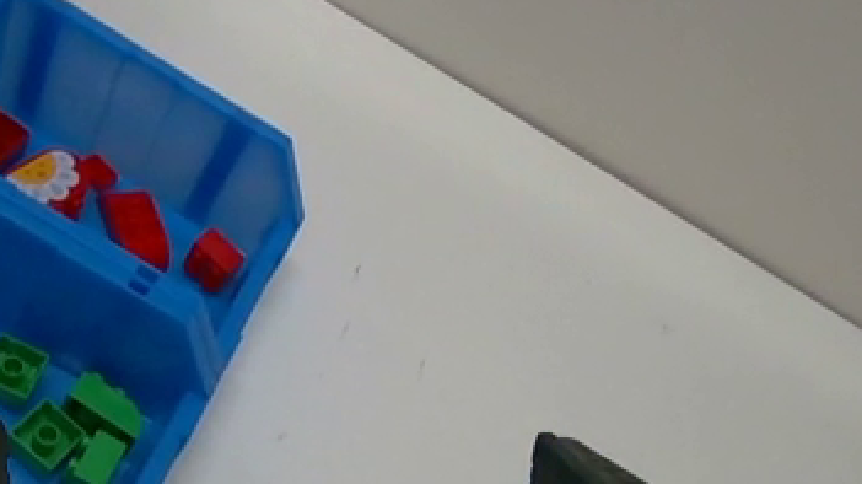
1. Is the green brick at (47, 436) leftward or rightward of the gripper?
left
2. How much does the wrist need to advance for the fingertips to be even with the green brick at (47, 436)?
0.224 meters
